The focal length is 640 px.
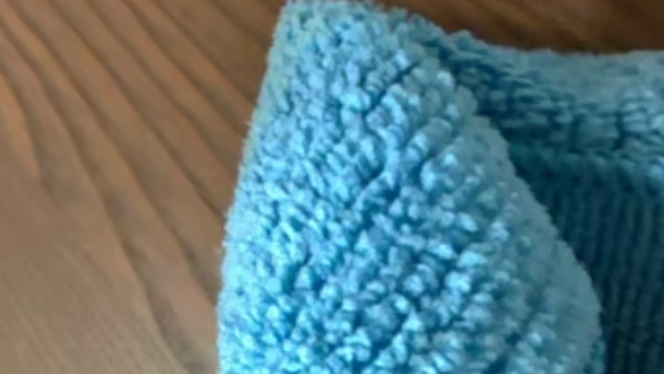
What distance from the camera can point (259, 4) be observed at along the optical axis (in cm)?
18.6

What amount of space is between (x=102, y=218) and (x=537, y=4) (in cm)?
13.8

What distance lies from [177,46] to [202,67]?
0.043ft

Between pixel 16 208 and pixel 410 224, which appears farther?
pixel 16 208

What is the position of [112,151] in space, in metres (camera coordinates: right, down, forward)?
(-0.070, -0.011, 0.200)

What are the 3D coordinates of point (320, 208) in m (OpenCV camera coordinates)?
(-0.001, 0.002, 0.066)

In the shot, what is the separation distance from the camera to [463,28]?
15.9 centimetres

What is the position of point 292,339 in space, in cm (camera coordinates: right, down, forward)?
(-0.4, 1.5, 6.3)

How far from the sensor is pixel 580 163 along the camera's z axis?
0.362 feet

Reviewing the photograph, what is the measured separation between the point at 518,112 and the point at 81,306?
0.489 ft

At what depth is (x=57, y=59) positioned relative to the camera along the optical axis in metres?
0.219

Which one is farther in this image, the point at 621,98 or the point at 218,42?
the point at 218,42

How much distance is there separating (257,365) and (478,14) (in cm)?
11.9

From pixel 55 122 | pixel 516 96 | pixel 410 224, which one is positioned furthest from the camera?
pixel 55 122

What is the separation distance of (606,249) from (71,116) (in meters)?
0.171

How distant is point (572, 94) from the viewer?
0.359 feet

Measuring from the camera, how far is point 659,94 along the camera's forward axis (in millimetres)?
109

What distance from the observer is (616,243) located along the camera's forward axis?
112 millimetres

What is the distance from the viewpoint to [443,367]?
0.061m

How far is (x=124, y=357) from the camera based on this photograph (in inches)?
7.25

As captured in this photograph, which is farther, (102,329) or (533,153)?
(102,329)

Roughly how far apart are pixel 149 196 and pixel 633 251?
0.437ft

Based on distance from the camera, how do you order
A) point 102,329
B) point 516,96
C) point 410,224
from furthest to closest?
point 102,329 > point 516,96 > point 410,224
